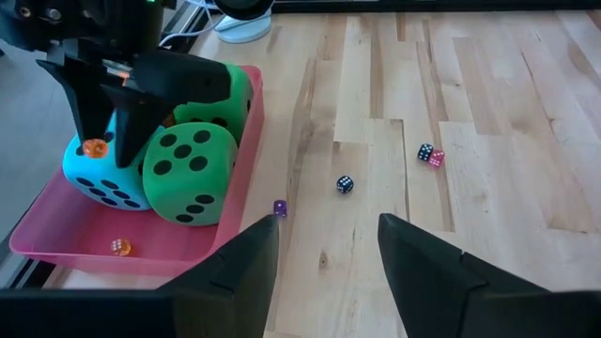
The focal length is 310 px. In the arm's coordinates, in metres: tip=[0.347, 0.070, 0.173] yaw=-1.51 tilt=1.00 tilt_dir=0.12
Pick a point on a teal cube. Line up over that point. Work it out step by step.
Teal cube: pixel (94, 183)
Going straight down, the gripper lands at: (336, 325)
Offset right in the image ≈ -0.225 m
Offset up in the image ≈ 0.116 m
Image right, in the arm's axes = (cos(yaw), sin(yaw)) = (cos(-1.51), sin(-1.51)) = (0.061, -0.998)
Image up, in the arm's axes = (-sin(yaw), cos(yaw)) = (0.998, 0.061)
Move = offset right × image right + offset up × image up = -0.225 × (0.061, -0.998) + 0.116 × (0.998, 0.061) = (0.102, 0.232) m
Goal = tip + move = (0.347, 0.070) + (0.102, 0.232) = (0.449, 0.302) m
Distance to move = √(0.102² + 0.232²) = 0.253 m
Lined up before moving (within 0.02 m)? 0.253 ≥ 0.02, so no
